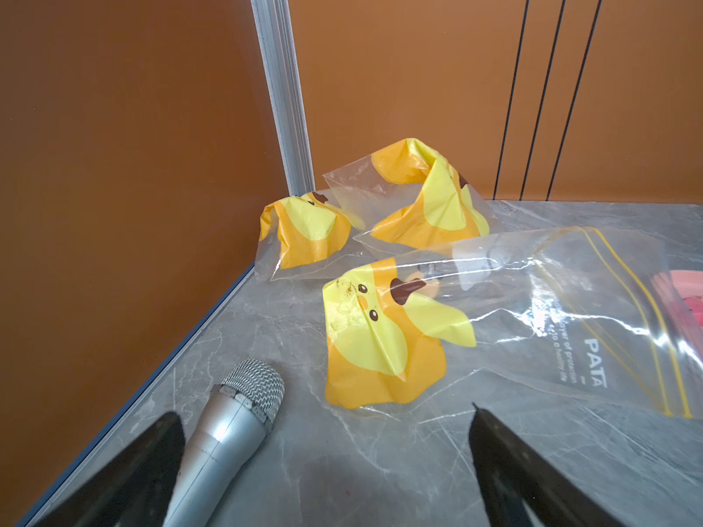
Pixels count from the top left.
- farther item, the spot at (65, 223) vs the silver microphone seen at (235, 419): The spot at (65, 223)
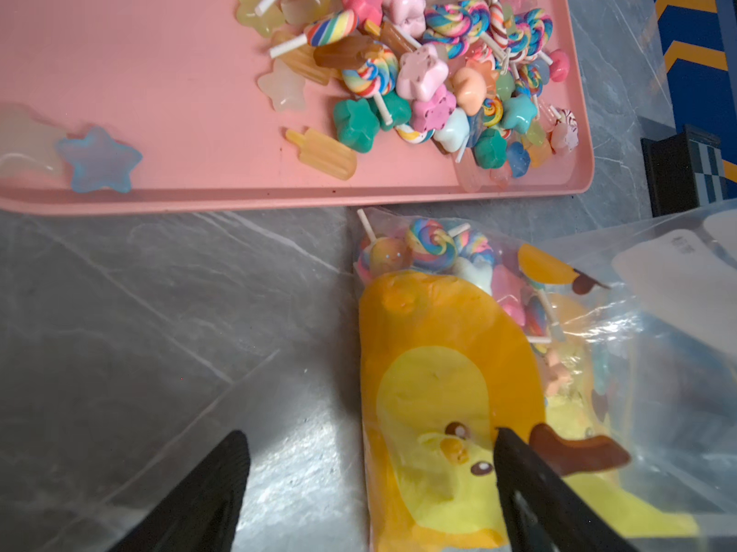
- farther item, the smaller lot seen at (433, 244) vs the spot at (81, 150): The smaller lot seen at (433, 244)
